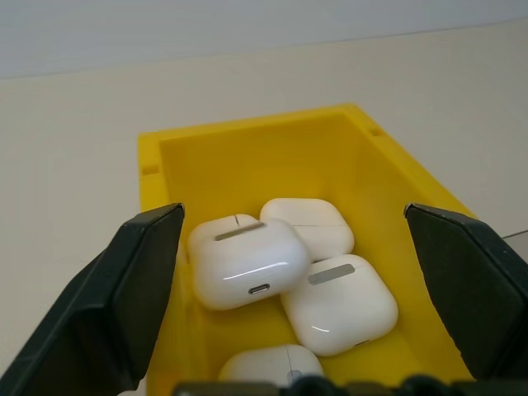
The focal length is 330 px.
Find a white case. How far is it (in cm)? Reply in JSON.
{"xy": [341, 308], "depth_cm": 15.3}
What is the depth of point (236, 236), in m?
0.153
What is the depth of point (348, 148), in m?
0.188
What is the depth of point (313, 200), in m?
0.203
